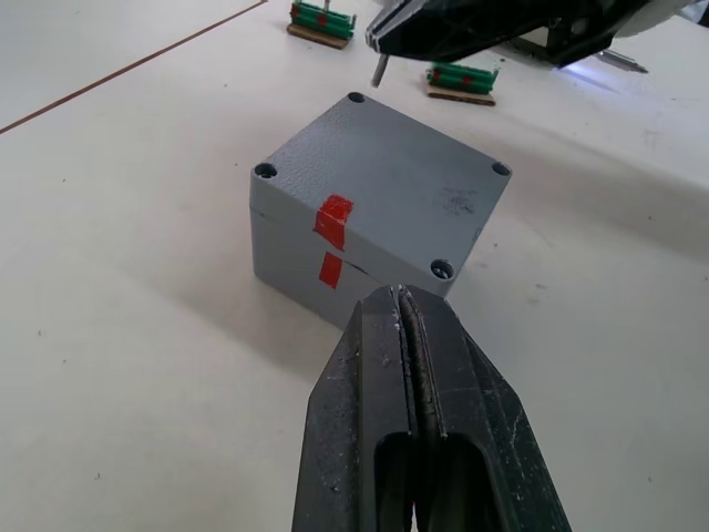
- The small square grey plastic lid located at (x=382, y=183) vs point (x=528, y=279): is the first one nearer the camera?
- Yes.
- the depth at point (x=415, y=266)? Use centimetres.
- Close to 13.8 centimetres.
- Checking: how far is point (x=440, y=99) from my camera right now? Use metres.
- Point (x=440, y=99) sits about 0.310 metres away.
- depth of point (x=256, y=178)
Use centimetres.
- It's 15.0 centimetres away.
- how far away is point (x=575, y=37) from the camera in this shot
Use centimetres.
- Estimated at 16.5 centimetres.
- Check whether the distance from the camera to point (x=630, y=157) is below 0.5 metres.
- Yes.
